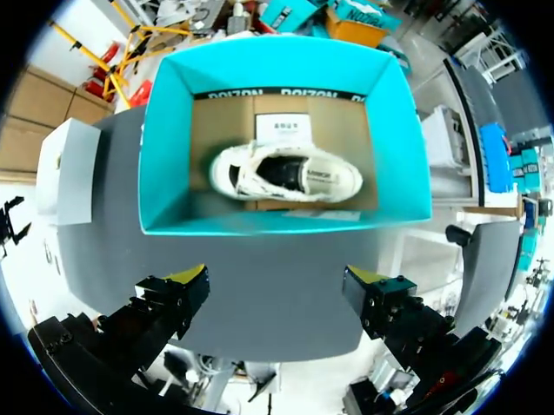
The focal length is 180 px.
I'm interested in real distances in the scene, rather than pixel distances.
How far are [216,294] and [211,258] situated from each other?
0.09m

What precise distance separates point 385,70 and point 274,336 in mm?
606

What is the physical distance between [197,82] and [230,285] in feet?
1.37

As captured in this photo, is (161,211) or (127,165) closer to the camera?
(161,211)

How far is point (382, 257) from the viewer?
0.35m

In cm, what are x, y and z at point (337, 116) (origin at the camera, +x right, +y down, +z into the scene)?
(12.7, -19.0, 33.8)

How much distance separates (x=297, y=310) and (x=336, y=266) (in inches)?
5.02

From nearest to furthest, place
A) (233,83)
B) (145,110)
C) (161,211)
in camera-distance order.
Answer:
(161,211) → (233,83) → (145,110)

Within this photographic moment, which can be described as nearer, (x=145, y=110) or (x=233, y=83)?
(x=233, y=83)

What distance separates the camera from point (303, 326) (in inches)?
13.99

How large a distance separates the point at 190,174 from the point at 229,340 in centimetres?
39.8

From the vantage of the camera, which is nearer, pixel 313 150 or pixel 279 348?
pixel 313 150

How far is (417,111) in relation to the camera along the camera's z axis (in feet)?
0.63

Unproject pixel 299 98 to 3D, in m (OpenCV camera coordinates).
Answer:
(0.047, -0.229, 0.337)

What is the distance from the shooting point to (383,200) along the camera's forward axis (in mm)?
321

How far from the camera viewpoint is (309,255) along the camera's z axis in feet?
1.15

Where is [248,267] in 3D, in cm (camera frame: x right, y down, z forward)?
(-5.7, 12.0, 35.0)

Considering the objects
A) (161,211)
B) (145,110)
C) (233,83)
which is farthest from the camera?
(145,110)

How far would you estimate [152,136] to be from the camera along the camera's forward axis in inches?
8.19

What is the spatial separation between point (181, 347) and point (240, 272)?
1.097ft

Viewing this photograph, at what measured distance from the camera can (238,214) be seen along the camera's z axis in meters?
0.33

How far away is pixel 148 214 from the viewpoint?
20.6 centimetres

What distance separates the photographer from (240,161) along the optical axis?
0.27m
